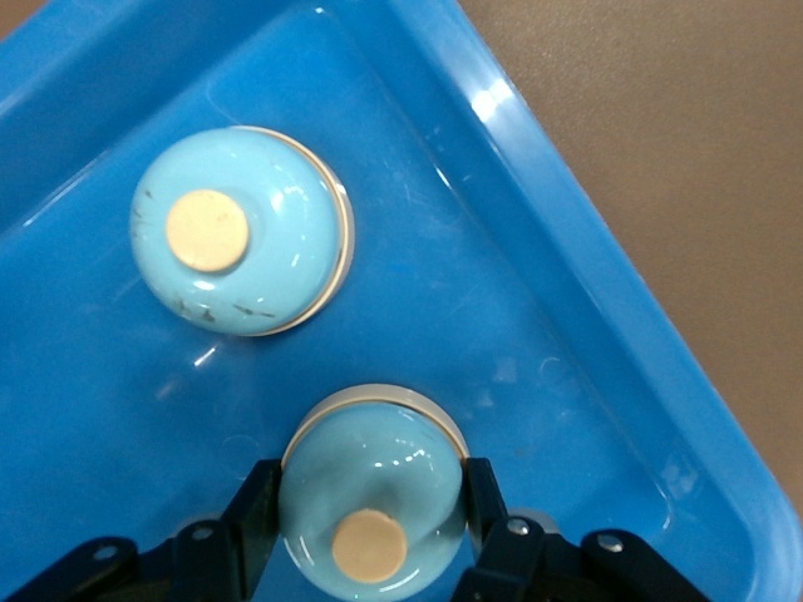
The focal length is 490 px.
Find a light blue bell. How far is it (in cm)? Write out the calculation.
Location: (370, 484)
Opposite edges: (279, 491), (461, 494)
Span in pixels = sqrt((461 - 279)^2 + (494 - 491)^2) = 182 px
Physical span ≈ 5.0 cm
Distance = focal length * physical span / span in pixels = 490 * 5.0 / 182 = 13.5 cm
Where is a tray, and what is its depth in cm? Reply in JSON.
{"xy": [604, 339], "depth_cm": 13.7}
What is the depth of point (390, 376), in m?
0.17
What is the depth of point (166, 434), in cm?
17.1
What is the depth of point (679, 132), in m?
0.16
